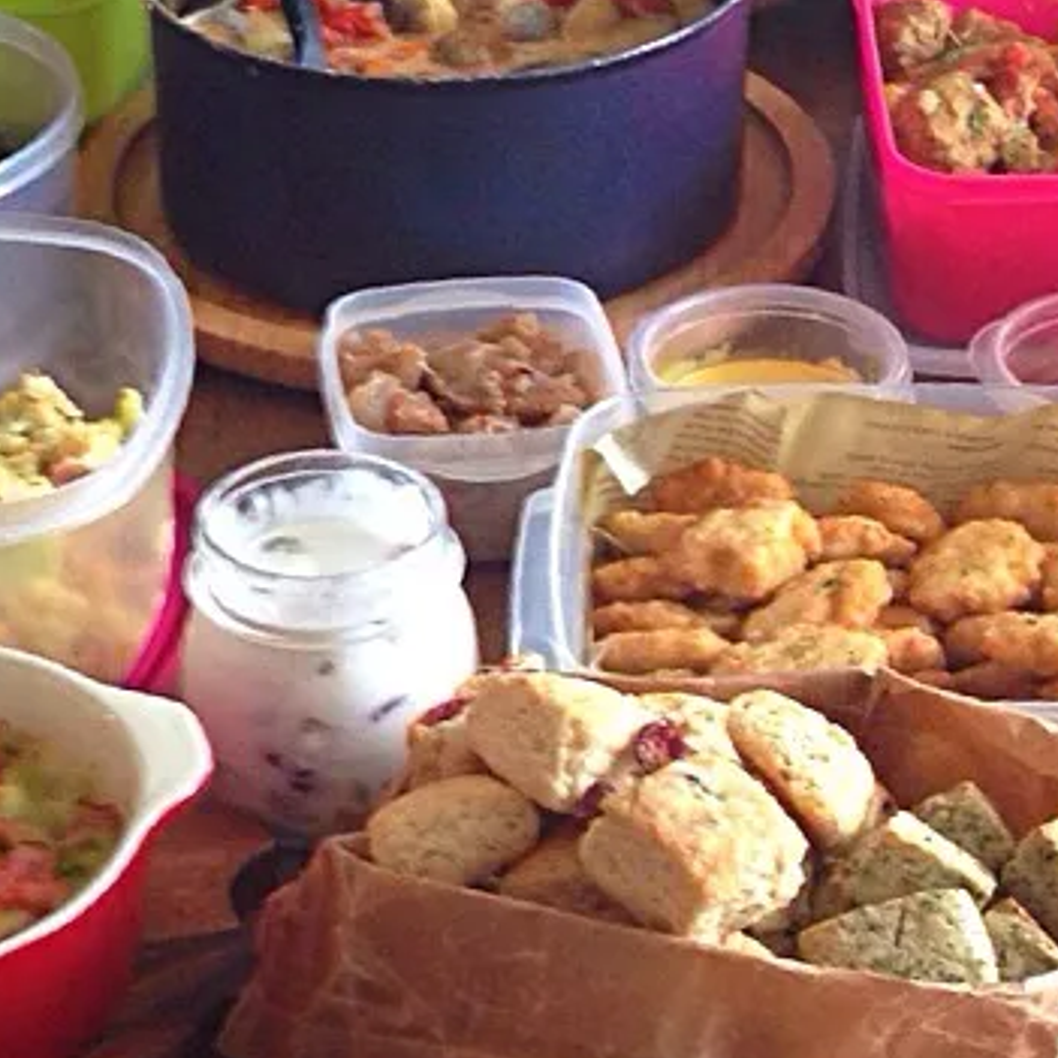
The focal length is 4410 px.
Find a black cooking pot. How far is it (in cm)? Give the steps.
Position in the image: (471, 131)
Edge pixels: (158, 125), (743, 40)
Apparent size = sqrt((743 - 158)**2 + (125 - 40)**2) = 591 px
Physical size ~ 19.1 cm
Depth = focal length * physical size / apparent size = 4410 * 19.1 / 591 = 142.5 cm
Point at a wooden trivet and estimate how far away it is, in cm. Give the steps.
Position in the image: (293, 339)
Edge pixels: (82, 212), (830, 206)
Apparent size = sqrt((830 - 82)**2 + (212 - 206)**2) = 748 px
Physical size ~ 25.6 cm
Depth = focal length * physical size / apparent size = 4410 * 25.6 / 748 = 150.9 cm
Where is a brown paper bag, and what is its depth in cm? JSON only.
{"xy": [727, 1011], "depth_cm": 110.5}
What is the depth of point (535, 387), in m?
1.348
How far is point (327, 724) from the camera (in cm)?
123.0
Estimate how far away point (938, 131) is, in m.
1.434
